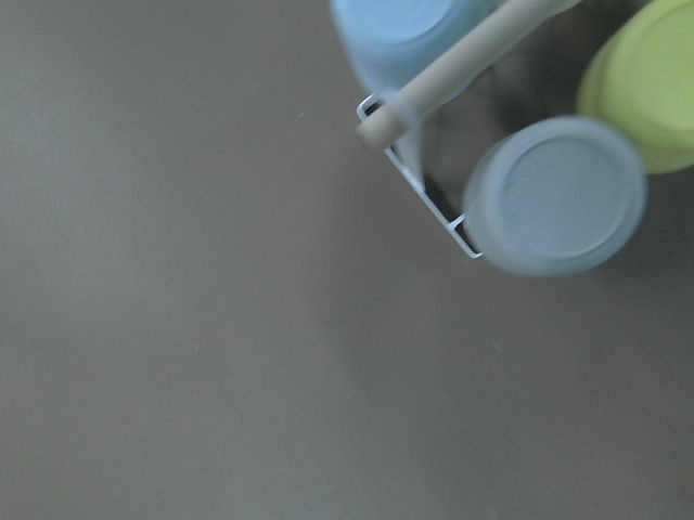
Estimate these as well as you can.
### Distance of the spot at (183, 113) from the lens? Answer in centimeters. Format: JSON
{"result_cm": 38.7}

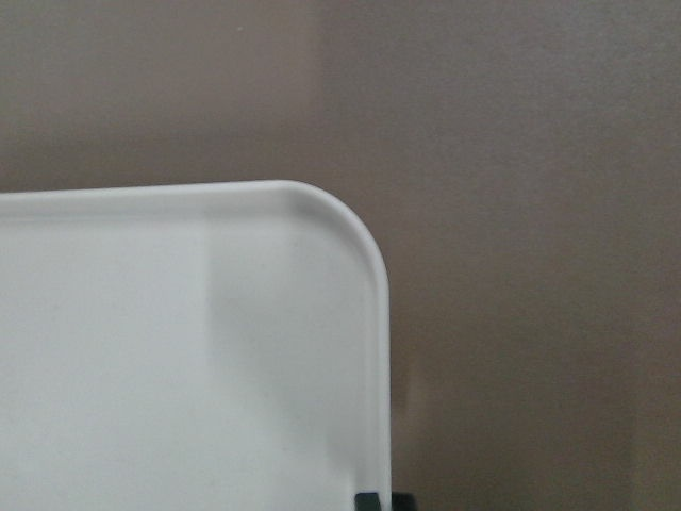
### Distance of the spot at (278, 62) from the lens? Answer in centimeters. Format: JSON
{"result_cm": 21.6}

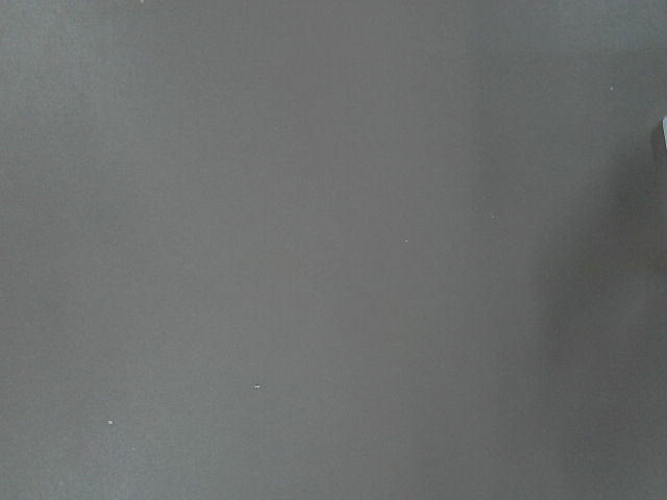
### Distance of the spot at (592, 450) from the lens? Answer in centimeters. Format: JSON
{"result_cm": 35.1}

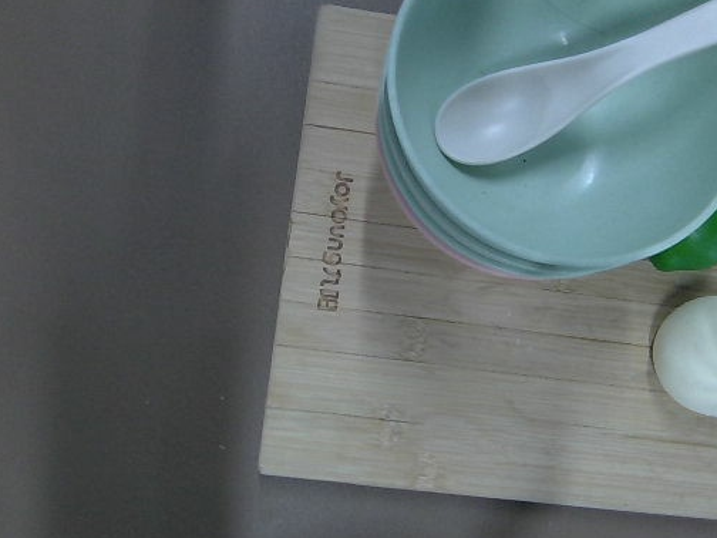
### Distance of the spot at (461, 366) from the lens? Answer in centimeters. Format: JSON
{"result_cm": 33.5}

